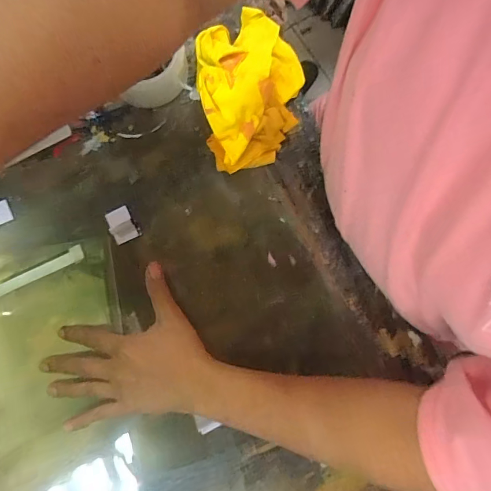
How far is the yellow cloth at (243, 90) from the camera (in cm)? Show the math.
Edge pixels: (249, 6), (249, 169)
Actual span ~ 19.1 cm
Span in the image = 169 - 6 = 163 px
Focal length ~ 380 px
Depth = focal length * actual span / span in the image = 380 * 19.1 / 163 = 44.5 cm
